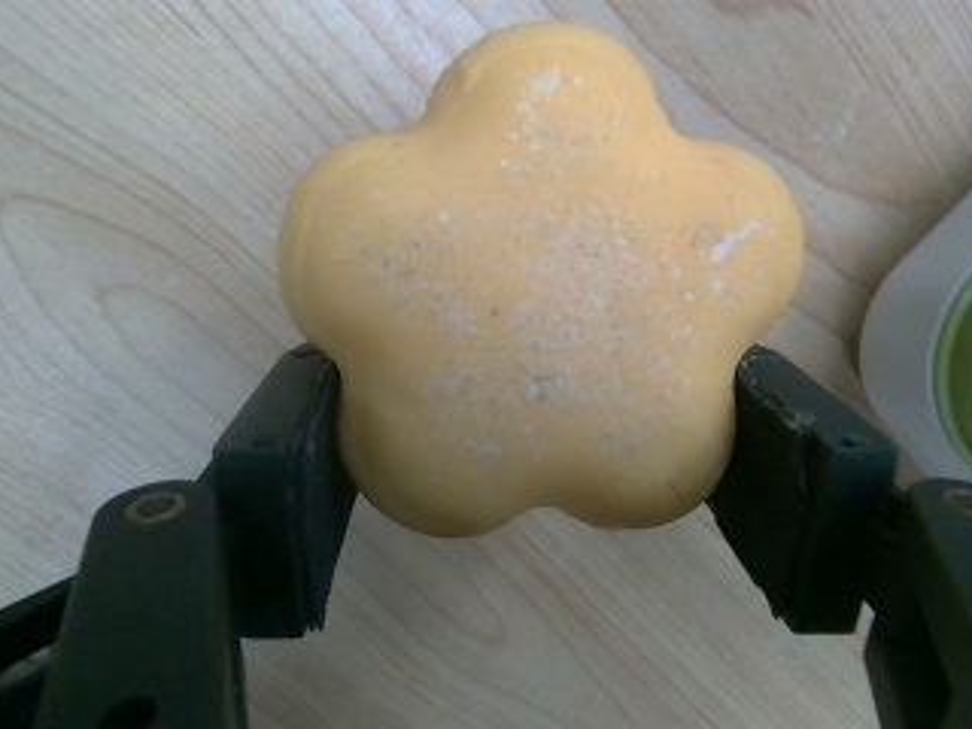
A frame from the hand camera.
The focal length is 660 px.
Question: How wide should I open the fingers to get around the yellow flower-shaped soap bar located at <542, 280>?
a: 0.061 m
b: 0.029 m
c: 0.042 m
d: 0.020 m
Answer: a

